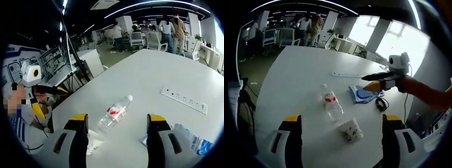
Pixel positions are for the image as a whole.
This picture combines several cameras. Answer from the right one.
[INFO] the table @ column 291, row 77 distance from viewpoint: 34.2 centimetres
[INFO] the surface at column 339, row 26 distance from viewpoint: 462.7 centimetres
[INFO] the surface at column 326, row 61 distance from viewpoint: 63.5 centimetres
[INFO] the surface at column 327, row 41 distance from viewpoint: 182.0 centimetres
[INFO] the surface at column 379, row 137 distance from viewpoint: 25.4 centimetres
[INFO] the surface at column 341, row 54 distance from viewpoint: 94.7 centimetres
